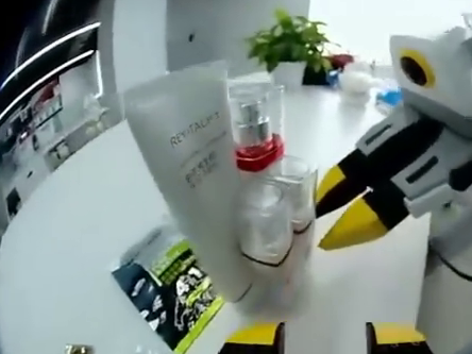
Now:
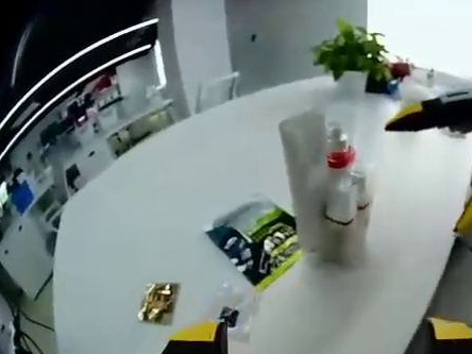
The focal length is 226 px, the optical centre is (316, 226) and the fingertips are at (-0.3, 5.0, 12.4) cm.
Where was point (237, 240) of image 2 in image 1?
[146, 282]
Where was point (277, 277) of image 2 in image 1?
[199, 334]
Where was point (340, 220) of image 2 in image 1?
[262, 260]
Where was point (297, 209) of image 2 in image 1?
[195, 248]
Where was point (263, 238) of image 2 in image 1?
[175, 279]
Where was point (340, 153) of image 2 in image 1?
[258, 147]
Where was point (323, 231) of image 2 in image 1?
[243, 271]
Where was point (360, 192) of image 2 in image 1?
[296, 209]
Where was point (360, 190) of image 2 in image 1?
[295, 206]
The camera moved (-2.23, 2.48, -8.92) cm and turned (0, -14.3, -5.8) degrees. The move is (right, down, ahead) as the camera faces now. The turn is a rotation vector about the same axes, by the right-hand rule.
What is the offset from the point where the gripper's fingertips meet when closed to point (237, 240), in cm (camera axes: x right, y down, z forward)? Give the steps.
In image 1: (146, 282)
Lens distortion: too large to triangulate
Estimated depth ≈ 32.0 cm
Right of the camera ≈ -11.7 cm
Down from the camera ≈ 2.0 cm
Offset = (right, down, depth) - fingertips = (-11.7, 2.0, 32.0) - (-0.3, 5.0, 12.4) = (-11.4, -3.0, 19.6) cm
Between the fingers? no
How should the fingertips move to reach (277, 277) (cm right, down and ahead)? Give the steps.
In image 1: (199, 334)
Lens distortion: too large to triangulate
Estimated depth ≈ 27.3 cm
Right of the camera ≈ -4.8 cm
Down from the camera ≈ 6.4 cm
Offset = (right, down, depth) - fingertips = (-4.8, 6.4, 27.3) - (-0.3, 5.0, 12.4) = (-4.5, 1.4, 14.9) cm
Between the fingers? no
